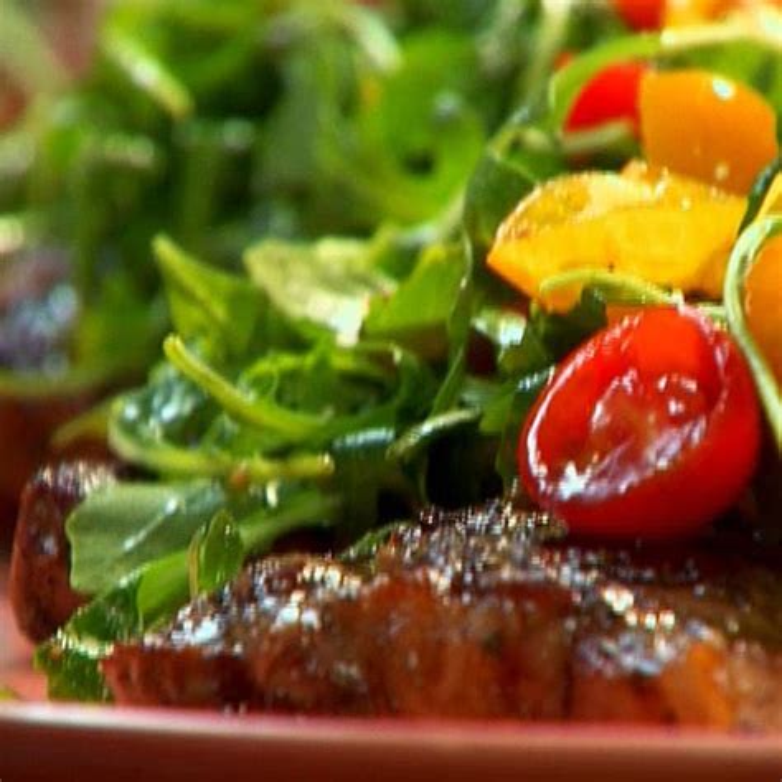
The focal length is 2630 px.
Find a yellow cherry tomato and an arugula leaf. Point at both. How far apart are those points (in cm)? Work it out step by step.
Yellow cherry tomato: at (619, 231), depth ~ 28.6 cm
Arugula leaf: at (164, 593), depth ~ 29.3 cm
Difference in the image plane ~ 6.4 cm
Depth difference = 29.3 - 28.6 = 0.7 cm
Total distance = sqrt(difference in the image plane**2 + depth difference**2) = sqrt(6.4**2 + 0.7**2) = 6.4 cm
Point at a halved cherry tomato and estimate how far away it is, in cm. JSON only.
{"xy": [644, 429], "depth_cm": 26.3}
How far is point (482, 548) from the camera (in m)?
0.263
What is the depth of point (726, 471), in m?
0.261
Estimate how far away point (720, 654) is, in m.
0.245
